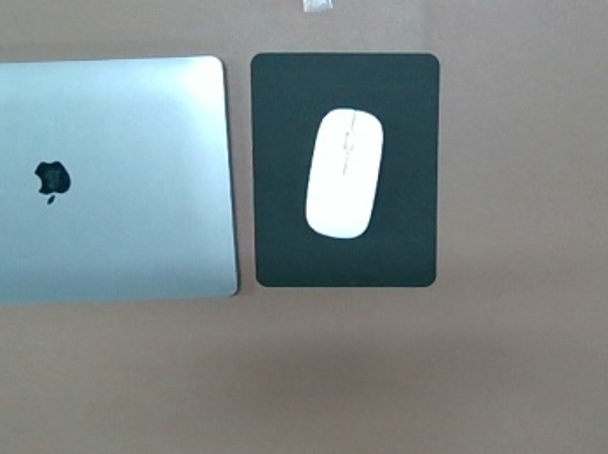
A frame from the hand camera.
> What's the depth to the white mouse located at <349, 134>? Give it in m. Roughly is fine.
Approx. 0.59 m.
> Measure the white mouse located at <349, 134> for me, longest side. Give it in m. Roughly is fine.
Approx. 0.11 m.
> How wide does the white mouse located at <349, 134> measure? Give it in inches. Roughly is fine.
Approx. 2 in.
